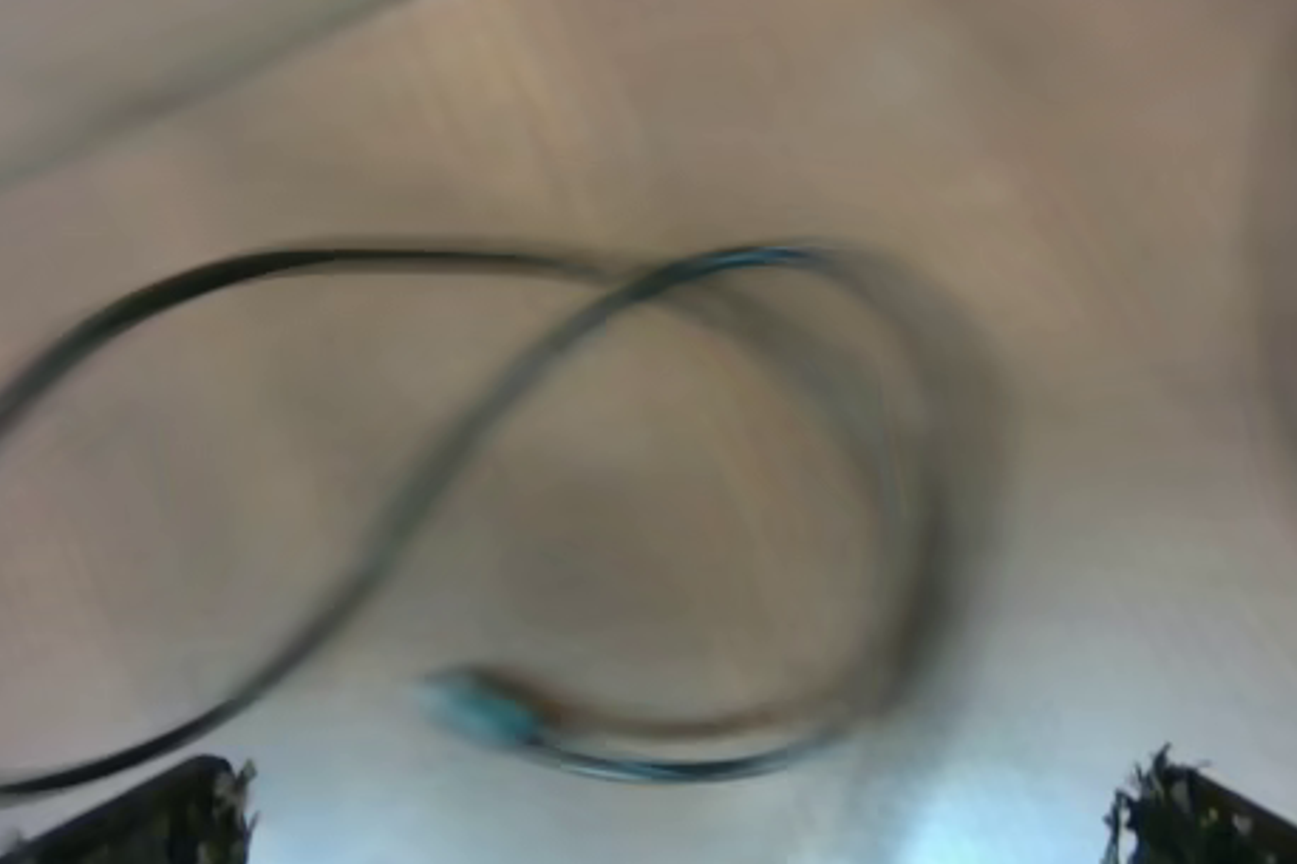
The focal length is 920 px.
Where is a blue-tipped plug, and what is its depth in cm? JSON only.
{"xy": [480, 709], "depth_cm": 24.6}
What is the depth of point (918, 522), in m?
0.245
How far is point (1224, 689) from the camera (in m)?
0.236
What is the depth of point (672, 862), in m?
0.239
